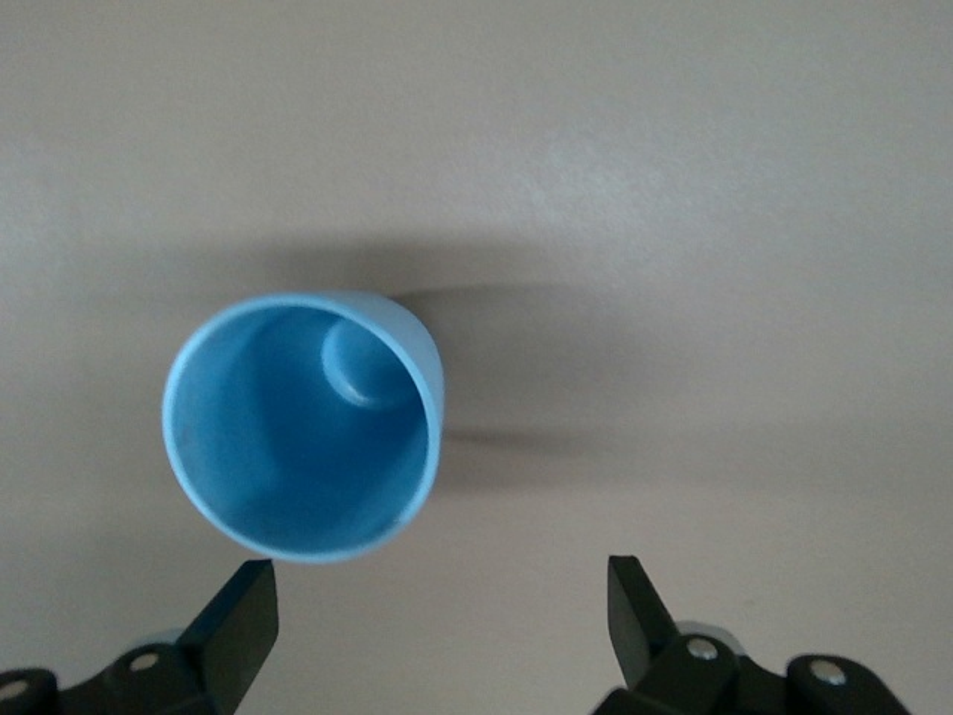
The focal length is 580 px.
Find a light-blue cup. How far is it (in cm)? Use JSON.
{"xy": [303, 405], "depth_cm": 24.6}
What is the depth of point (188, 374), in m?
0.169
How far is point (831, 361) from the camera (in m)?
0.257
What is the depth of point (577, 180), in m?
0.246
